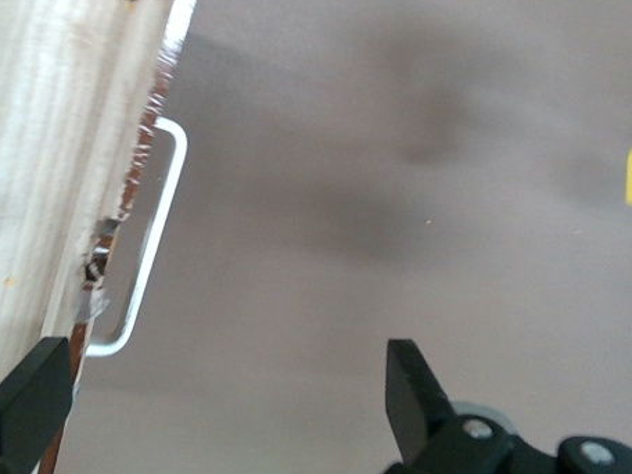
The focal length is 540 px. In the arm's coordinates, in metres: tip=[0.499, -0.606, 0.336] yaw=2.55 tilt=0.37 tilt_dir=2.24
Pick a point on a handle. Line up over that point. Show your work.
Handle: pixel (101, 347)
Going straight down, the gripper lands at: (116, 166)
Error right in the image ≈ -0.027 m
Error up in the image ≈ -0.157 m
Image right, in the arm's axes = (cos(yaw), sin(yaw)) = (cos(2.55), sin(2.55)) = (-0.830, 0.558)
Image up, in the arm's axes = (-sin(yaw), cos(yaw)) = (-0.558, -0.830)
Move = error right × image right + error up × image up = -0.027 × (-0.830, 0.558) + (-0.157) × (-0.558, -0.830) = (0.110, 0.115) m
New position = tip + move = (0.499, -0.606) + (0.110, 0.115) = (0.609, -0.491) m
Length of the move = √(0.110² + 0.115²) = 0.159 m
Lined up to begin with (within 0.02 m)? 0.159 ≥ 0.02, so no
